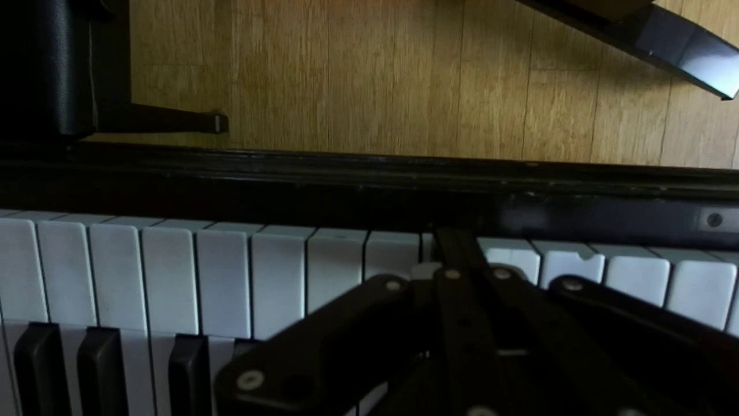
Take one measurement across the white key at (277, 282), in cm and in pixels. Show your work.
Real size ≈ 2.2 cm
Edges: (252, 281), (304, 284)
Size in the image = √((304 - 252)² + (284 - 281)²) = 52 px
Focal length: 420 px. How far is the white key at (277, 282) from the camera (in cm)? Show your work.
Depth = focal length × real size / size in the image = 420 × 2.2 / 52 = 17.8 cm
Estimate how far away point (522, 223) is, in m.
0.18
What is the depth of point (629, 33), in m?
0.70
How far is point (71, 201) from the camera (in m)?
0.20
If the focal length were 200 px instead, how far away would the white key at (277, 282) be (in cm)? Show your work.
Depth = focal length × real size / size in the image = 200 × 2.2 / 52 = 8.5 cm
